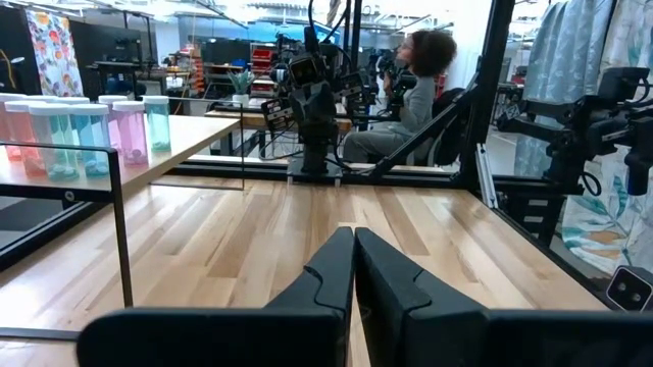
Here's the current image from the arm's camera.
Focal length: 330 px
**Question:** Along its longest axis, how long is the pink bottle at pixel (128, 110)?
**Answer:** 6.1 cm.

